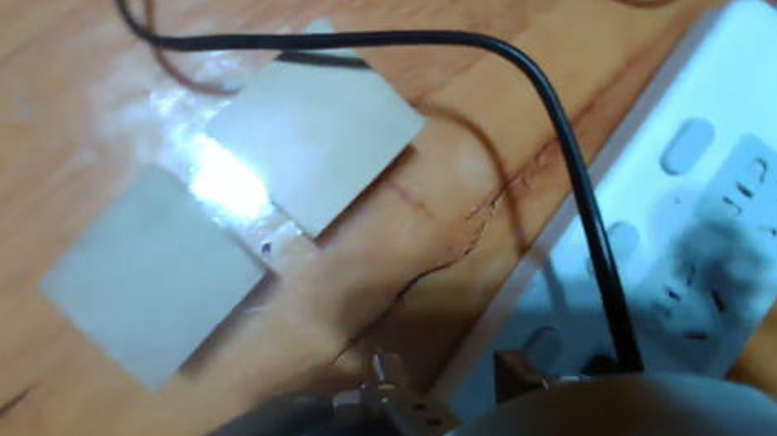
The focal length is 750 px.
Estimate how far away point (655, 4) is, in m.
0.283
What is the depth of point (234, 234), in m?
0.275
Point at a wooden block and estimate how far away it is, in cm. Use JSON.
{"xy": [154, 274], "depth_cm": 22.1}
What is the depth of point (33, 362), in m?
0.270
